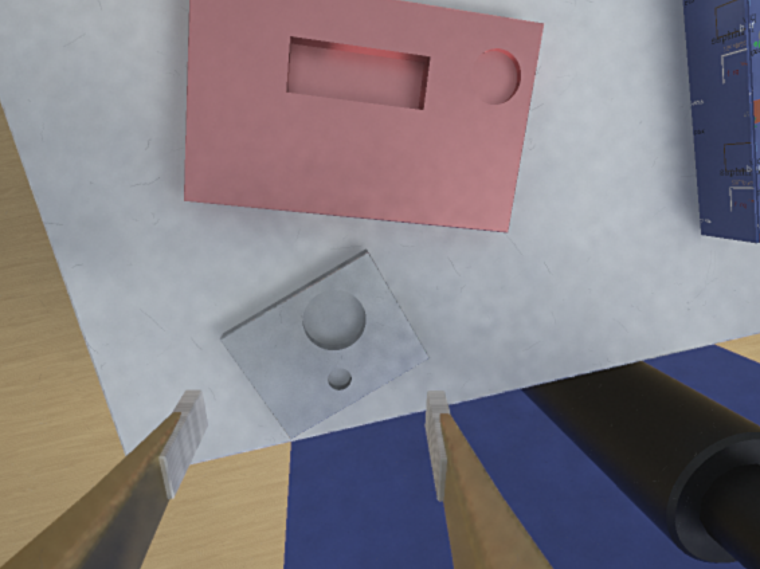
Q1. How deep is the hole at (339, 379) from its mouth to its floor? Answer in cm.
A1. 0.5

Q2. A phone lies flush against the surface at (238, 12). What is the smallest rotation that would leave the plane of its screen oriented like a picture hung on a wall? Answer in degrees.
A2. 90

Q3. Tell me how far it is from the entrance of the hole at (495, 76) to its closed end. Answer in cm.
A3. 0.4

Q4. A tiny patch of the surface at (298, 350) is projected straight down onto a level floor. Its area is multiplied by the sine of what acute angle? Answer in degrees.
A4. 90

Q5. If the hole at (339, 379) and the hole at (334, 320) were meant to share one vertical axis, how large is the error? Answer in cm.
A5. 3.2

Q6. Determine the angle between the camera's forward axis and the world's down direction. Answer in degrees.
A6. 16

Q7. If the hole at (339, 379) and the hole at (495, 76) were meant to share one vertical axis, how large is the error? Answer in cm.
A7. 16.4

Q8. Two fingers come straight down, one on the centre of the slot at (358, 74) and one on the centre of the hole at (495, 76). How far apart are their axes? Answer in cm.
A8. 6.3

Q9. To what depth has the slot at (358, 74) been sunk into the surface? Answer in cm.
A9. 1.2

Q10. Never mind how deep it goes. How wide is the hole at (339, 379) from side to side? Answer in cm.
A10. 1.2

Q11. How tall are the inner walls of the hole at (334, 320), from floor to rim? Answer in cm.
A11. 0.7

